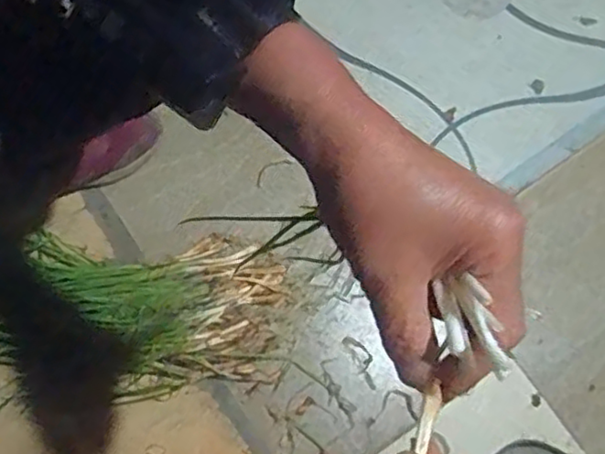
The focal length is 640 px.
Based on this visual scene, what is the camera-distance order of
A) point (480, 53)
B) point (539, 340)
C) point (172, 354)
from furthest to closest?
point (480, 53) → point (539, 340) → point (172, 354)

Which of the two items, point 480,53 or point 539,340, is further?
point 480,53

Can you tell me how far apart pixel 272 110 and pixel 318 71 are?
2.7 cm

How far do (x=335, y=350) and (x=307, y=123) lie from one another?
512mm

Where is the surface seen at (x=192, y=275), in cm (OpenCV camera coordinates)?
(-12.5, 5.5, 72.0)

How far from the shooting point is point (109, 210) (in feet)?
2.484

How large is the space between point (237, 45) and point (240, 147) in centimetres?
50.9

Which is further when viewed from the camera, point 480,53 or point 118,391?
point 480,53

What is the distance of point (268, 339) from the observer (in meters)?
0.716

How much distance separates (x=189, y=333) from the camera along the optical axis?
2.270 feet

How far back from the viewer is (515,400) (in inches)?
30.89

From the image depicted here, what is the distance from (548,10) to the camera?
3.064 feet

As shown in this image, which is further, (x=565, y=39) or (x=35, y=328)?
(x=565, y=39)

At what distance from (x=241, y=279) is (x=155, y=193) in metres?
0.154

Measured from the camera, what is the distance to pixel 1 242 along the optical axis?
28.14 inches

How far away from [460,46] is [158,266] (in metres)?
0.507

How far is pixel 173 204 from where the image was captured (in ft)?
2.511

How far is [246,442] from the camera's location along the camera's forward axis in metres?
0.713

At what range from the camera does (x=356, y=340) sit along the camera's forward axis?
0.759m

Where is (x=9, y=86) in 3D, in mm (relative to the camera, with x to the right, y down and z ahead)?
(-216, -104, 448)

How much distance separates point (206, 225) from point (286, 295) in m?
0.127

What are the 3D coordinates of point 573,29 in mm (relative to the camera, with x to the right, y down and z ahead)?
(361, -267, 932)

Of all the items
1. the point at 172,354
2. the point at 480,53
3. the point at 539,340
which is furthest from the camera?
the point at 480,53
